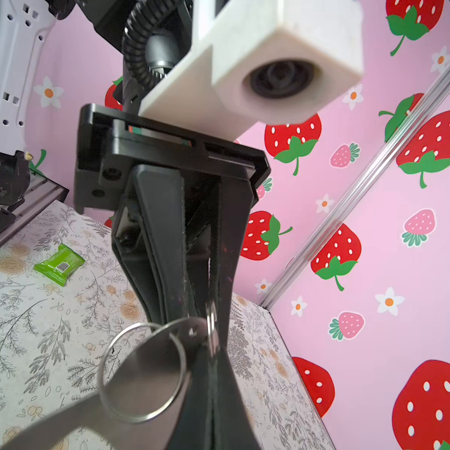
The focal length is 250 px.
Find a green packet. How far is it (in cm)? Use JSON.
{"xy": [63, 263], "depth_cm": 44.7}
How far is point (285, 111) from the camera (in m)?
0.086
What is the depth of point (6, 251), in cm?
41.1
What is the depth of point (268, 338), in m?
0.718
